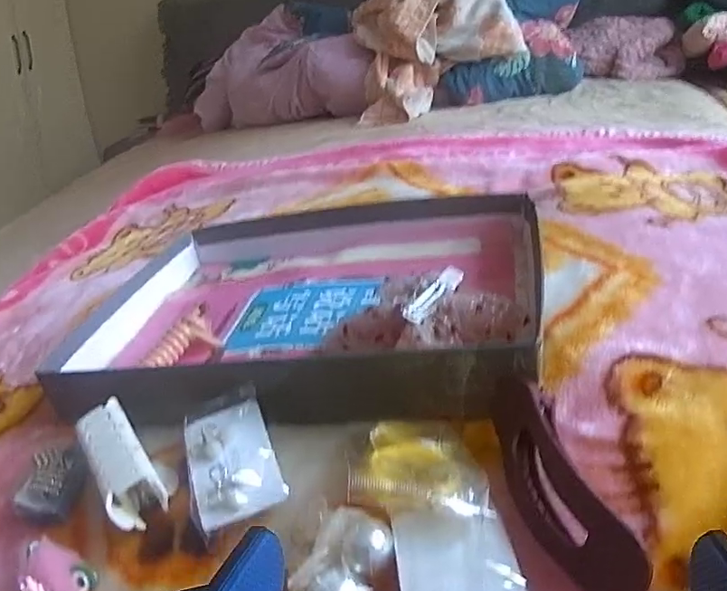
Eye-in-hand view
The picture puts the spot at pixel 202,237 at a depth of 498 millimeters.
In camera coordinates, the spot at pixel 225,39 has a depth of 2142 millimeters.
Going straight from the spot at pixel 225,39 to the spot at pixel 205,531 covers 2333 millimeters.
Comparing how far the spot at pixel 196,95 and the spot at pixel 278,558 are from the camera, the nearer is the spot at pixel 278,558.
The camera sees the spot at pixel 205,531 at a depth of 209 millimeters.
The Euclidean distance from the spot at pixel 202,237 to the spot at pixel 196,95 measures 1881 millimeters.
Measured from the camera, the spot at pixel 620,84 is 1304 millimeters away.
